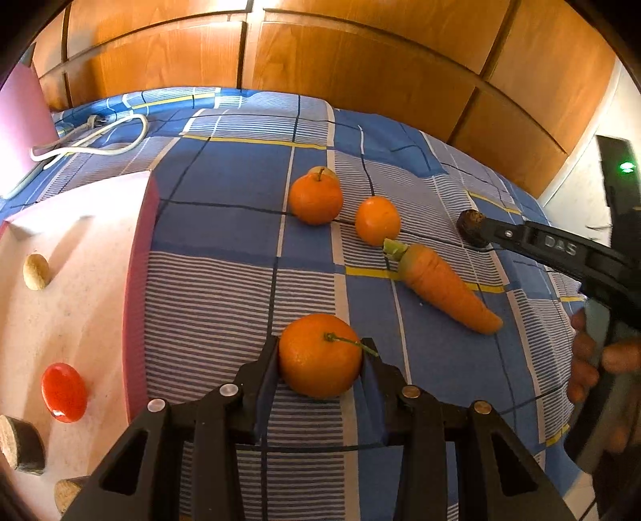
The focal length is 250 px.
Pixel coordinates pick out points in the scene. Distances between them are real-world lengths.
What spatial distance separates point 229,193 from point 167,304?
10.3cm

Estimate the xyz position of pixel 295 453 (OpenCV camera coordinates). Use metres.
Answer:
(-0.011, 0.081, 0.093)

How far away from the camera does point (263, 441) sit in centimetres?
9.4

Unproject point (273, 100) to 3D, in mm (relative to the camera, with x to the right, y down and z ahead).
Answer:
(-64, -257, 281)

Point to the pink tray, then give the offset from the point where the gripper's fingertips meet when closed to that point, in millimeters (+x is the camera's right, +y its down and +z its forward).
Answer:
(140, 281), offset (-98, -34, -20)

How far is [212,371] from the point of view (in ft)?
0.352

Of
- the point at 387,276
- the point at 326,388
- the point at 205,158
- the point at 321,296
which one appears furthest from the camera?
the point at 205,158

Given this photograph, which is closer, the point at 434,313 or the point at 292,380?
the point at 292,380

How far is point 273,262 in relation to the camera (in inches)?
6.06

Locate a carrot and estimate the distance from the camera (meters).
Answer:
(449, 287), 0.146 meters

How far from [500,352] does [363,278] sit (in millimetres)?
130

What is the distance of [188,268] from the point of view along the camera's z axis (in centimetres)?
13.6

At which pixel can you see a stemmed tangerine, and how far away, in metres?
(319, 355), 0.098 metres

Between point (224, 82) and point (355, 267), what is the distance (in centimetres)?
36.4

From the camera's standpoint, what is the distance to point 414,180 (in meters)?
0.252

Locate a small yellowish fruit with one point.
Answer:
(323, 171)

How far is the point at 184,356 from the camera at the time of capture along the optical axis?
10.7 centimetres

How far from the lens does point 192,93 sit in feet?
0.875

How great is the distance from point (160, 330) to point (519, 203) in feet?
1.748

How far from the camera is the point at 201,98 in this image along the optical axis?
0.275 m

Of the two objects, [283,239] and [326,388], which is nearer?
[326,388]

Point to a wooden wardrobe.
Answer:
[341, 60]

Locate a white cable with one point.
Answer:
(92, 138)
